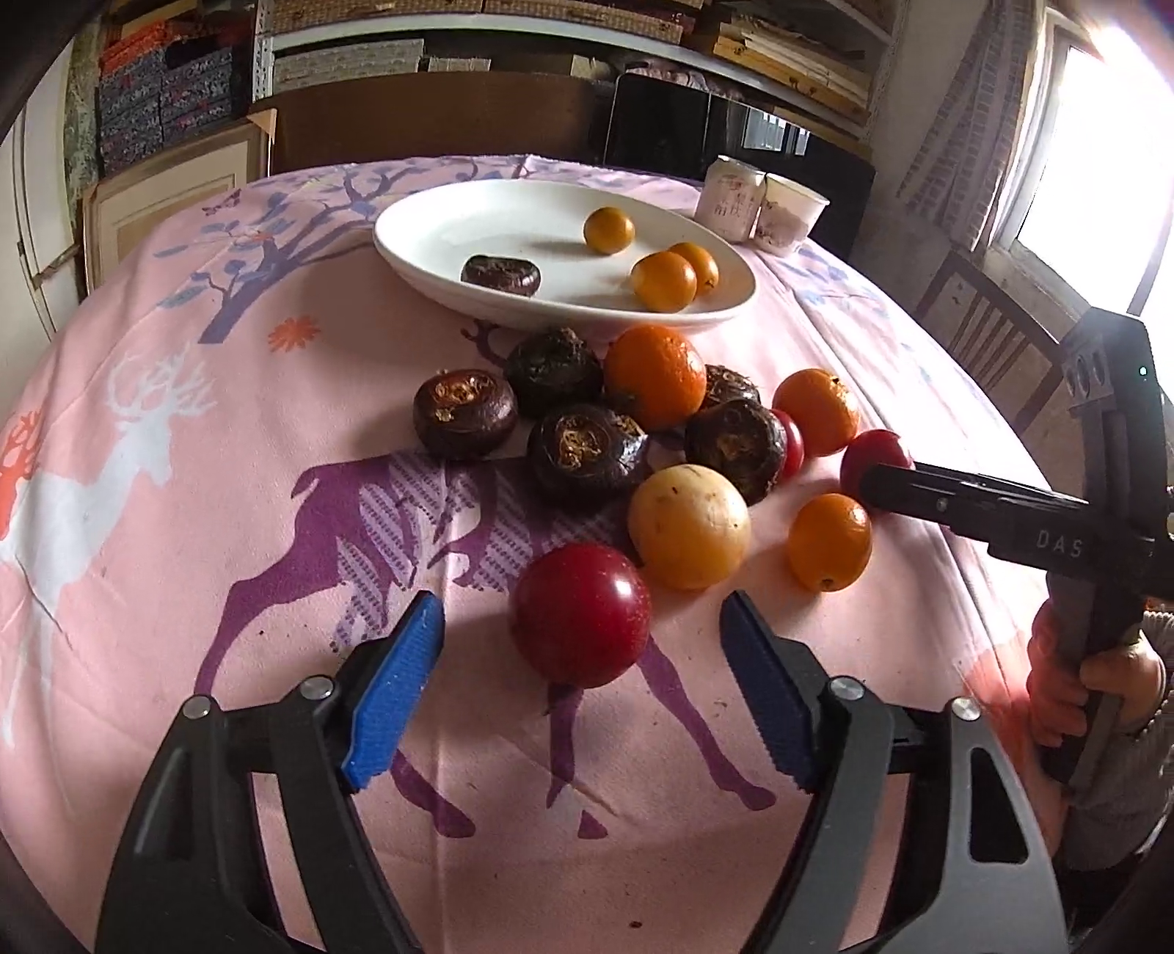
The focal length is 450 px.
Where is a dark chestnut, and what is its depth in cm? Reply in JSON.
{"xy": [462, 412], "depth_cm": 15.9}
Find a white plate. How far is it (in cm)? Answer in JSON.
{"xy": [434, 230], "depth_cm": 27.5}
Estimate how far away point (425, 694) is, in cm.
11.3
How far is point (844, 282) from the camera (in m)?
0.400
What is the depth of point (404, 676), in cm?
8.7
